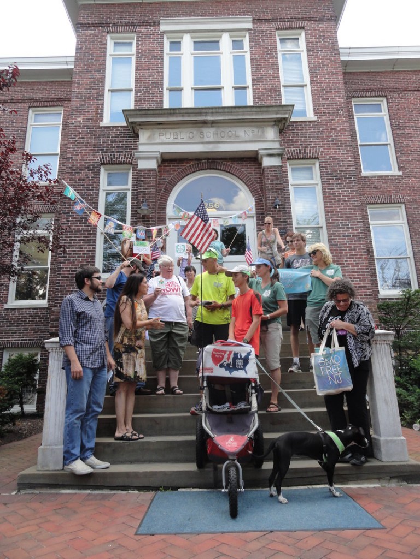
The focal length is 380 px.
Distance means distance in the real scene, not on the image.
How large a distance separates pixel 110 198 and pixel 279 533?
29.5 ft

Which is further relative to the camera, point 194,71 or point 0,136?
point 194,71

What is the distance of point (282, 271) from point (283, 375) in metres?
1.53

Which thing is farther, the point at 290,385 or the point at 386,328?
the point at 386,328

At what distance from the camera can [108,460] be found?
4191 millimetres

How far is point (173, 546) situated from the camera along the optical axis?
108 inches

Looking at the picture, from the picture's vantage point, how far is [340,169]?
10.1 m

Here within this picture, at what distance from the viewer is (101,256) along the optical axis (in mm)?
9773

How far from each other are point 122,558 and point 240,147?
30.5 feet

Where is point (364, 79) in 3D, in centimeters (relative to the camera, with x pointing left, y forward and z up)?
(-502, 1239, 652)

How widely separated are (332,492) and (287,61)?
11296 millimetres

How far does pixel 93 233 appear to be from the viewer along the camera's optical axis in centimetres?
973

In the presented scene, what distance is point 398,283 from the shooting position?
11188 mm

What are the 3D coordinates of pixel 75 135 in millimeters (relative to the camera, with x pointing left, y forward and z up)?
(3649, 10359, 3916)

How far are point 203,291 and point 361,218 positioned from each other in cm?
638

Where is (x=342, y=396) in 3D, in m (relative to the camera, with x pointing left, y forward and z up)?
(-1.41, 4.07, -1.25)

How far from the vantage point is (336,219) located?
9.82 m

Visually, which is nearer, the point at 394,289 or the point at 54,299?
the point at 54,299

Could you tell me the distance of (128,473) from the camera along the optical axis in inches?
152

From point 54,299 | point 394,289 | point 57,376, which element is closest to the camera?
point 57,376

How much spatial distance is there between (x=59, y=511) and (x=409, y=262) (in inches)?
433

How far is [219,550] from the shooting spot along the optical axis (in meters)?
2.67

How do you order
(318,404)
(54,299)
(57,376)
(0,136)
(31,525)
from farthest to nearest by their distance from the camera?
(54,299)
(0,136)
(318,404)
(57,376)
(31,525)
